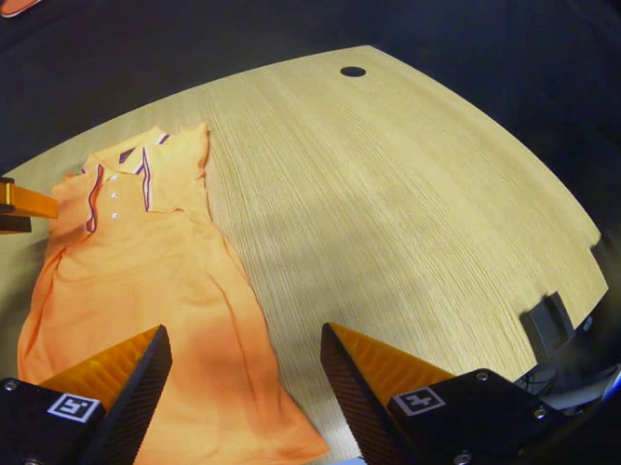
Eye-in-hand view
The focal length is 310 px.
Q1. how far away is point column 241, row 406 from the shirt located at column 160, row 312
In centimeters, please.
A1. 13.5

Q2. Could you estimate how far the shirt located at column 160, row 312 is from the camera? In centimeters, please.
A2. 26.4

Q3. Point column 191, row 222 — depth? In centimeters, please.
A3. 32.7

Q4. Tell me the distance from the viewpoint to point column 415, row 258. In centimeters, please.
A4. 28.9

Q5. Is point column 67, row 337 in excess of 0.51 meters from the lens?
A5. Nope.

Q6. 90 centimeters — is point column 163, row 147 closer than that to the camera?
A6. Yep.

